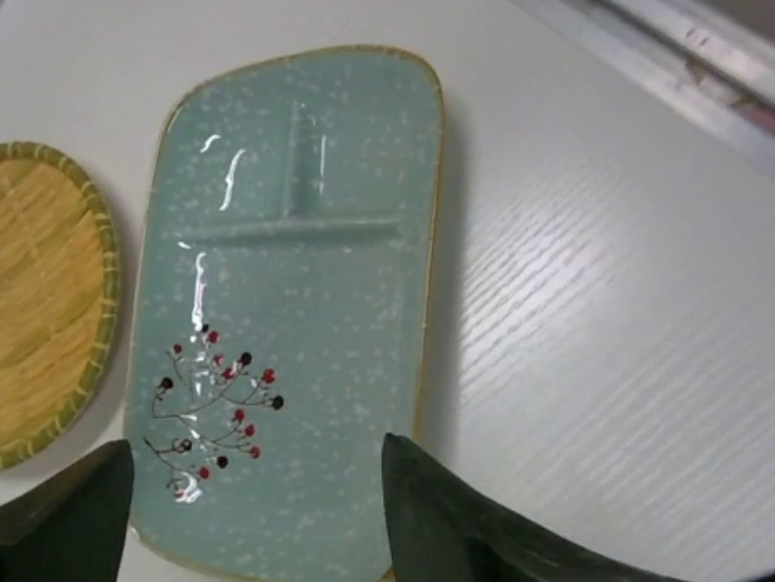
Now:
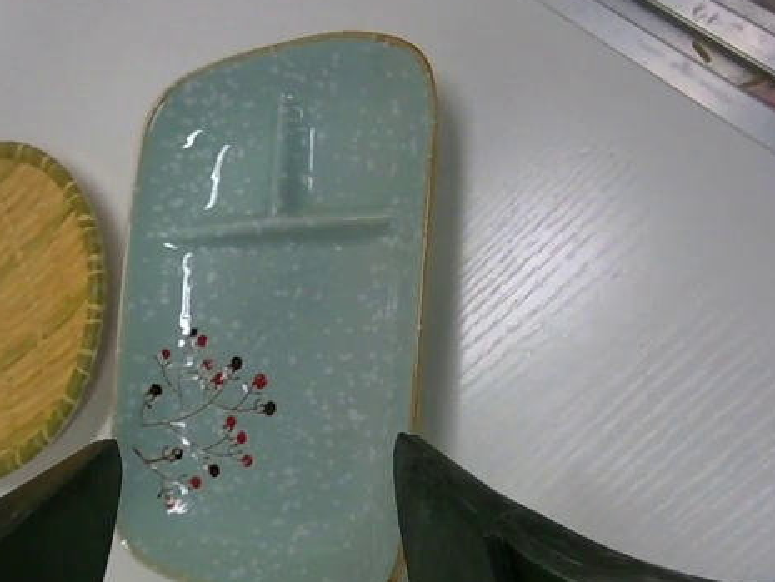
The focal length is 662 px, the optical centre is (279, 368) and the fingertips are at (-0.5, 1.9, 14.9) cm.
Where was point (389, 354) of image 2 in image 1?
[394, 352]
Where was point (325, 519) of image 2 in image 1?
[330, 509]
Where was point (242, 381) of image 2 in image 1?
[251, 376]
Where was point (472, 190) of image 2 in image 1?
[475, 198]
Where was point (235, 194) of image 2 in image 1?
[248, 197]
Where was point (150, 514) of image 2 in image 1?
[159, 503]
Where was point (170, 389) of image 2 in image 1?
[181, 383]
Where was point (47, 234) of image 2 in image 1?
[63, 232]
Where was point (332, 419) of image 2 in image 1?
[338, 413]
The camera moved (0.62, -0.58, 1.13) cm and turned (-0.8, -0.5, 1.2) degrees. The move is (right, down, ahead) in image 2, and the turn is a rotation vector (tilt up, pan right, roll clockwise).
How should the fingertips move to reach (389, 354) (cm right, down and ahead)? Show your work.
In image 1: (394, 352)
Lens distortion: small
Without the rotation = (394, 352) rotated by (0.8, 0.5, -1.2) degrees = (400, 340)
Parallax in y = 340 - 354 = -14 px
Pixels from centre = 340 - 368 = -28 px
Depth = (focal length * move down - pixels from centre * move ahead) / parallax = (662 * (-0.58) - (-28) * 1.13) / (-14) = (-383.96 - (-31.64)) / (-14) = -352.32 / (-14) = 25.2 cm
Right of the camera = (x - centre x) * depth / focal length = (389 - 279) * 25.2 / 662 = 4.2 cm
Down from the camera = (y - centre y) * depth / focal length = (354 - 368) * 25.2 / 662 = -0.5 cm
Offset = (right, down, depth) - fingertips = (4.2, -0.5, 25.2) - (-0.5, 1.9, 14.9) = (4.7, -2.4, 10.3) cm
Between the fingers? no
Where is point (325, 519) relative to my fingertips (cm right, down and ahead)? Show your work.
In image 1: (330, 509)
Lens distortion: small
Without the rotation = (330, 509) rotated by (0.8, 0.5, -1.2) degrees = (339, 498)
Parallax in y = 498 - 519 = -21 px
Pixels from centre = 498 - 368 = 130 px
Depth = (focal length * move down - pixels from centre * move ahead) / parallax = (662 * (-0.58) - 130 * 1.13) / (-21) = (-383.96 - 146.9) / (-21) = -530.86 / (-21) = 25.3 cm
Right of the camera = (x - centre x) * depth / focal length = (325 - 279) * 25.3 / 662 = 1.8 cm
Down from the camera = (y - centre y) * depth / focal length = (519 - 368) * 25.3 / 662 = 5.8 cm
Offset = (right, down, depth) - fingertips = (1.8, 5.8, 25.3) - (-0.5, 1.9, 14.9) = (2.3, 3.9, 10.4) cm
Between the fingers? no
